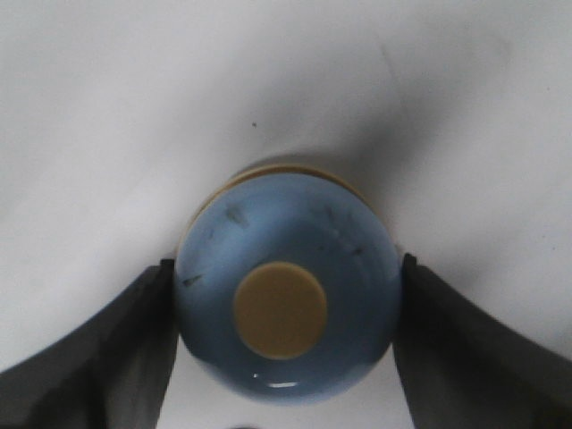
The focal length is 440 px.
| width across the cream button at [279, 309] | 1.9 centimeters |
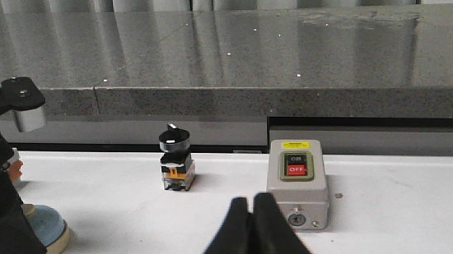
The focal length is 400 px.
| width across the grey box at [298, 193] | 5.6 centimeters |
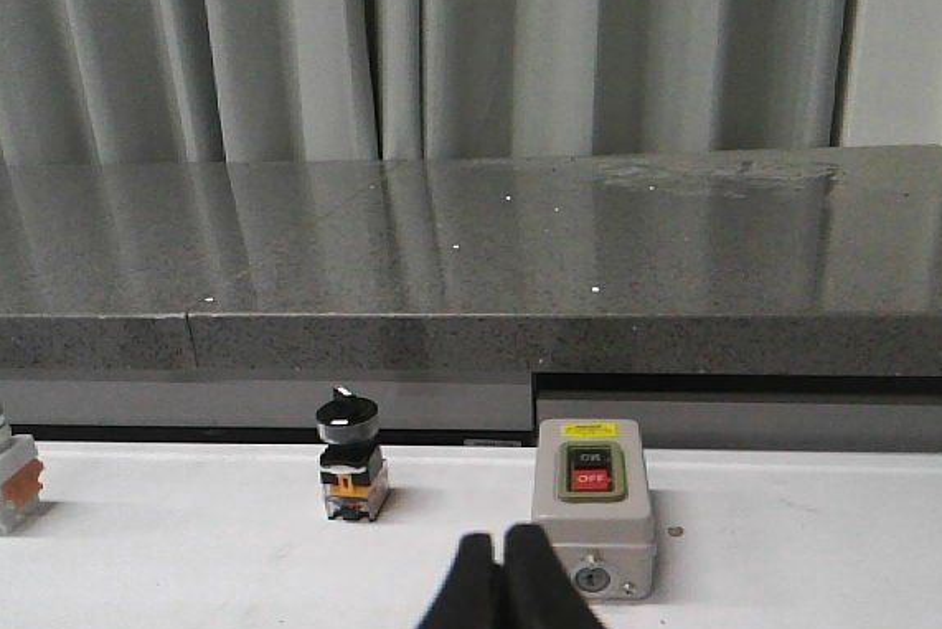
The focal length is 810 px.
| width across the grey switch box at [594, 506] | 5.6 centimeters |
